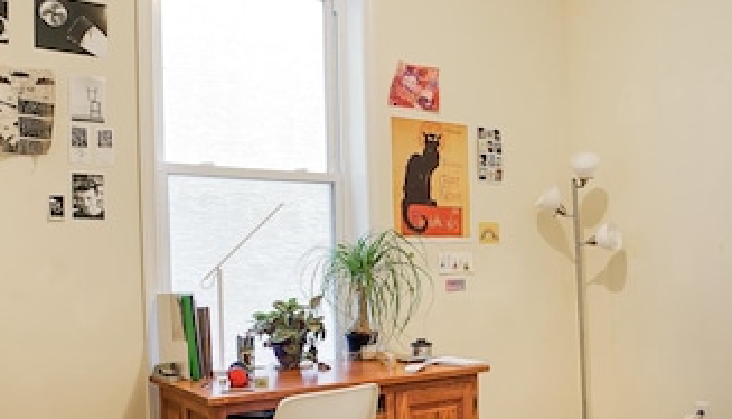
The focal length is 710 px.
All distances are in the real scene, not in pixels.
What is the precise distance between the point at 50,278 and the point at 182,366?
0.57 meters

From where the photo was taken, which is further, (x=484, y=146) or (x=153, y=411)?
(x=484, y=146)

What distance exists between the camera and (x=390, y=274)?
11.0 ft

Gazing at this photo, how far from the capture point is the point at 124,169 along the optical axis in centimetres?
276

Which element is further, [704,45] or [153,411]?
[704,45]

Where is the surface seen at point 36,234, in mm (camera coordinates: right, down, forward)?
(-1169, 92, 2570)

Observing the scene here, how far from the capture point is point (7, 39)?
8.49ft

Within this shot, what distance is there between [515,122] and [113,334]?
7.64 ft

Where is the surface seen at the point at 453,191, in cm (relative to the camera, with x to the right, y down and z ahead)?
(45, -9, 358)

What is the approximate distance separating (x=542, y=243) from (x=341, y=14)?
1619 millimetres

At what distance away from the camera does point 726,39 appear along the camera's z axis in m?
3.36

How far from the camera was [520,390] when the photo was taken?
3.74 meters

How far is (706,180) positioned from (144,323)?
2665mm

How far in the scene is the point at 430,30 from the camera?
361cm

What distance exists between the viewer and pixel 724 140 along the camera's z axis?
3354mm

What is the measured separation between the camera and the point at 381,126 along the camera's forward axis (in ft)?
11.1

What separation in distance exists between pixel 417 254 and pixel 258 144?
916 mm

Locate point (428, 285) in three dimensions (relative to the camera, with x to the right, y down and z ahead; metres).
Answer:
(0.31, 0.38, 3.47)

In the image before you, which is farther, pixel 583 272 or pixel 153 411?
pixel 583 272

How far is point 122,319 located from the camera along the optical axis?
2702 mm

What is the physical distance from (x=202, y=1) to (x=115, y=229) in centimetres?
110
